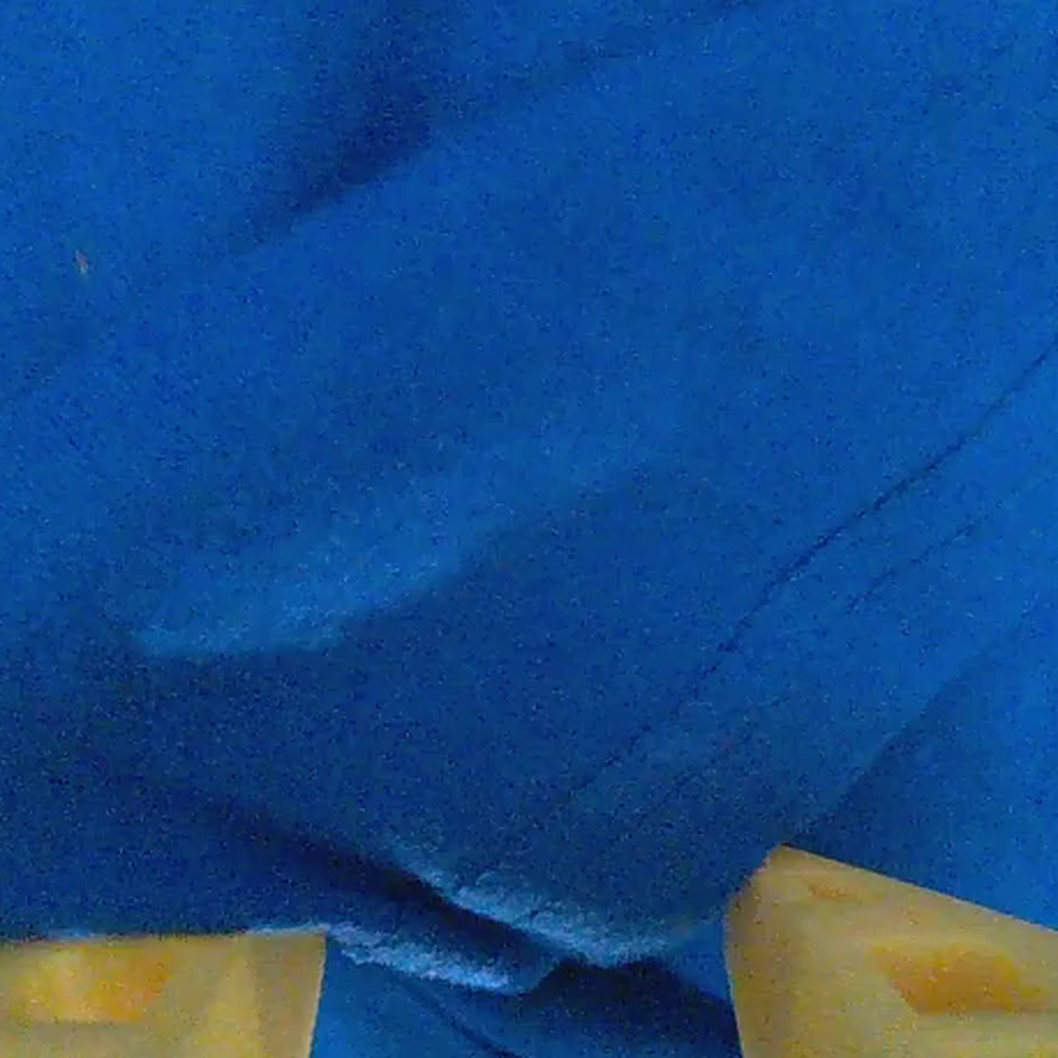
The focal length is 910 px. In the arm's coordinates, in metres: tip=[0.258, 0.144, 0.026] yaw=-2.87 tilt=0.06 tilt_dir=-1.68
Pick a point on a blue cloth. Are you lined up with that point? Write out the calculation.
Blue cloth: at (423, 486)
Spot straight below the gripper: (526, 886)
Gap right in the picture: about -0.008 m
Gap up in the picture: about 0.046 m
Picture right, in the arm's axes = (cos(yaw), sin(yaw)) = (cos(-2.87), sin(-2.87)) = (-0.963, -0.268)
Picture up, in the arm's axes = (-sin(yaw), cos(yaw)) = (0.268, -0.963)
Move = gap right * picture right + gap up * picture up = -0.008 * (-0.963, -0.268) + 0.046 * (0.268, -0.963) = (0.020, -0.042) m
Goal = tip + move = (0.258, 0.144) + (0.020, -0.042) = (0.278, 0.102) m
Length of the move = sqrt(0.020^2 + (-0.042)^2) = 0.047 m
Lined up (within 0.02 m)? 0.047 >= 0.02, so no
